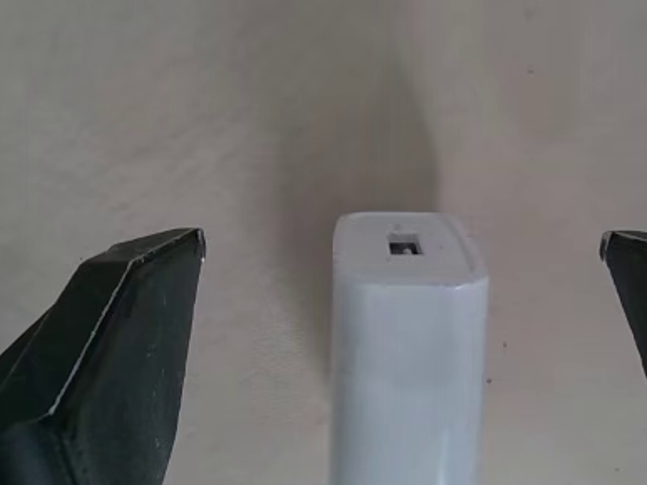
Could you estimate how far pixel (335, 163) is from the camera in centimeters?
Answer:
about 12.6 centimetres
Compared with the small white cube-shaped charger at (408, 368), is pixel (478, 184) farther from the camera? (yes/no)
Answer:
yes
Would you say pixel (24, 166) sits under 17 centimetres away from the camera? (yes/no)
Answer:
yes
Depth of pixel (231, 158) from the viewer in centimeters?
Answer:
about 12.6 centimetres
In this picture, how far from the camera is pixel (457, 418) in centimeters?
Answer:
about 10.5 centimetres
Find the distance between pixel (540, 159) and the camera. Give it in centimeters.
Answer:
about 12.4 centimetres
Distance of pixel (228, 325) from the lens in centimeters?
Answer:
about 13.7 centimetres
